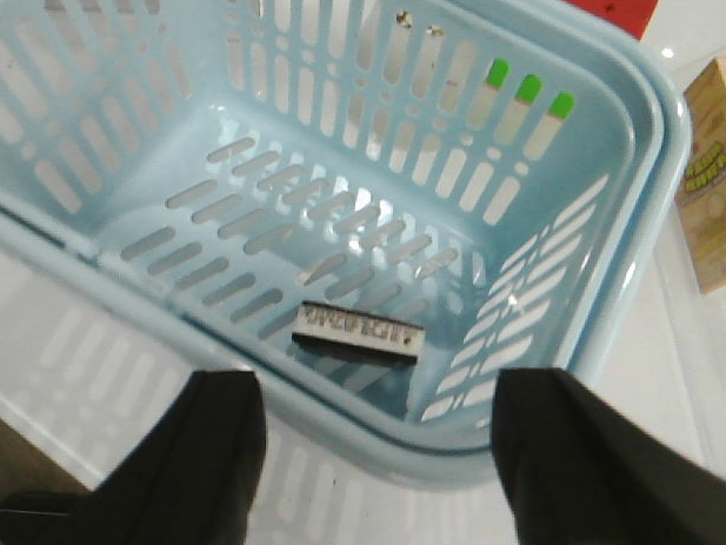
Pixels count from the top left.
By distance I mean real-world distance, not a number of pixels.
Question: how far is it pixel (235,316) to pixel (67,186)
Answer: 12.9 cm.

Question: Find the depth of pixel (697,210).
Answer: 43.0 cm.

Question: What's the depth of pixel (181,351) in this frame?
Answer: 19.6 cm.

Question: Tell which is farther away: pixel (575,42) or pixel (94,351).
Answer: Pixel (94,351).

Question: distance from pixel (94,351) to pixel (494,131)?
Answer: 28.2 cm.

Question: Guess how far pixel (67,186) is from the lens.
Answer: 35.7 cm.

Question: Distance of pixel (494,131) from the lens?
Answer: 33.4 cm.

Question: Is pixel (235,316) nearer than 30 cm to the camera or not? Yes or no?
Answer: No.

